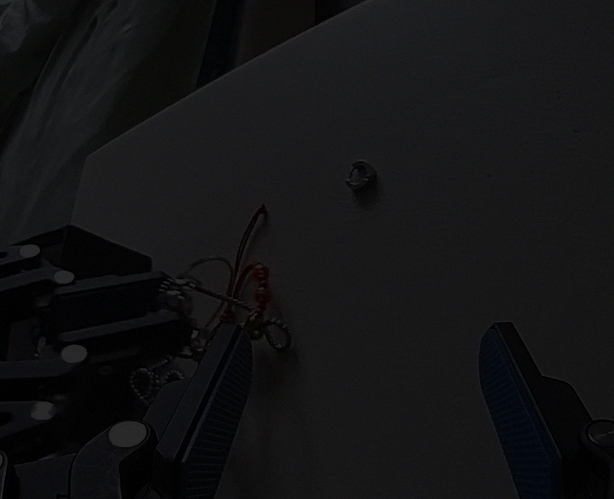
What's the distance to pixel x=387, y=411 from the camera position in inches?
Approximately 6.8 inches
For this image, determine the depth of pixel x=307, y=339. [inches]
Approximately 8.1 inches
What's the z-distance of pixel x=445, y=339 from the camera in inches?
Approximately 6.6 inches
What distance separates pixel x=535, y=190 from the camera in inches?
Approximately 6.3 inches
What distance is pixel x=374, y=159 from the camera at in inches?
Approximately 8.3 inches
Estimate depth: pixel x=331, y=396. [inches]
Approximately 7.5 inches
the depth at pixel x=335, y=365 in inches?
Approximately 7.6 inches
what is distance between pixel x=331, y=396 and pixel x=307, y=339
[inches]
Approximately 1.0 inches
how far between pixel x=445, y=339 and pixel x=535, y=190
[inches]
Approximately 2.3 inches
